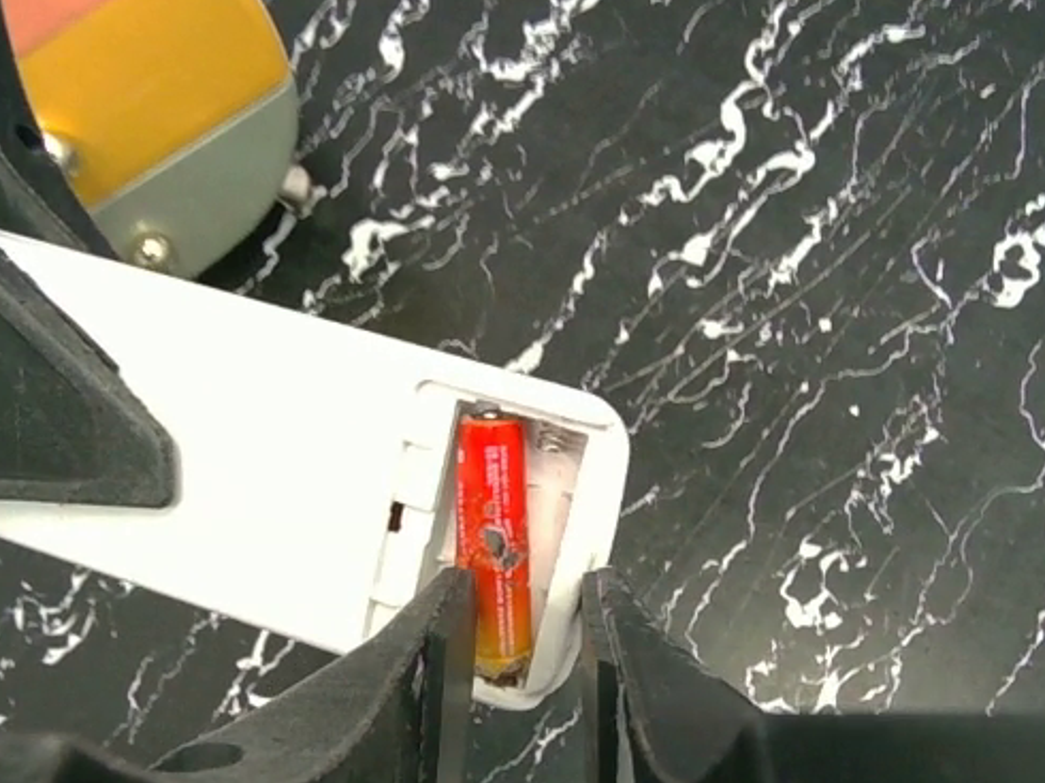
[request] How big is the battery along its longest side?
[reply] It's about 4.5 cm long.
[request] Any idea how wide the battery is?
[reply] Something like 1.1 cm.
